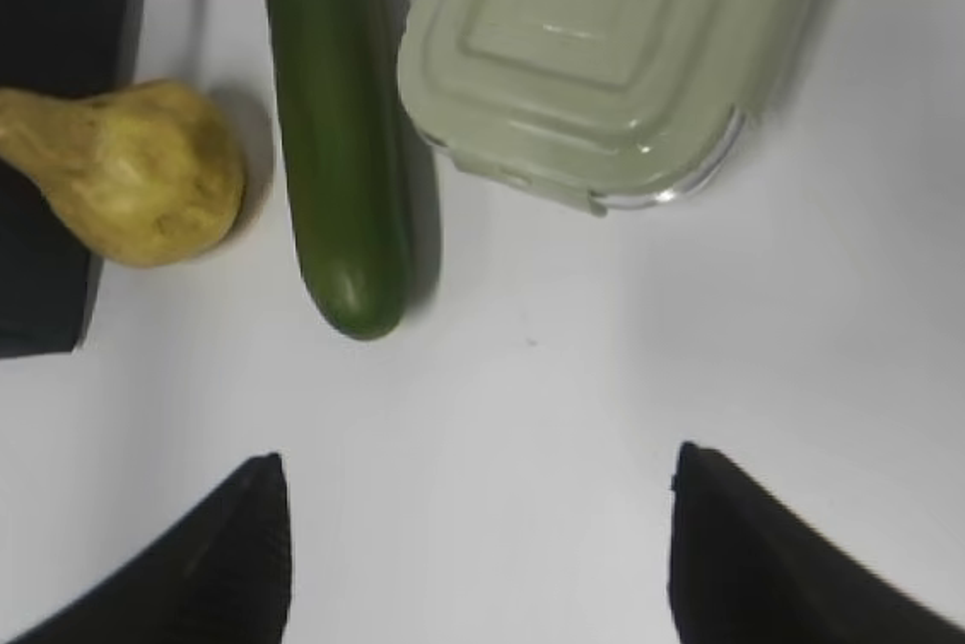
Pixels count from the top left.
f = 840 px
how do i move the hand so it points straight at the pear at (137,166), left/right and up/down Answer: Left 11.3 cm / up 0.5 cm
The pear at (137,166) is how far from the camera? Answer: About 29.0 cm
